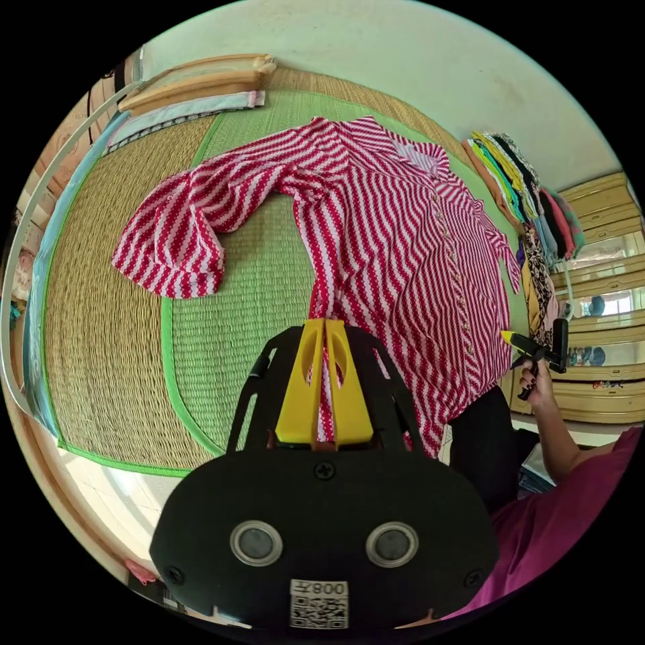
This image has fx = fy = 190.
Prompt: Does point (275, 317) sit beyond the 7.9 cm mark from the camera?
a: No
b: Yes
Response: b

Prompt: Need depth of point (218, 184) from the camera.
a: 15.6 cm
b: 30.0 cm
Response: a

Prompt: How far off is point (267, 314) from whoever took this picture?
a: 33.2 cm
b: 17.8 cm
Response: b

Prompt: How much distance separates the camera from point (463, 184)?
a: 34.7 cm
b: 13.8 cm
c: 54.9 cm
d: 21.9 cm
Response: a

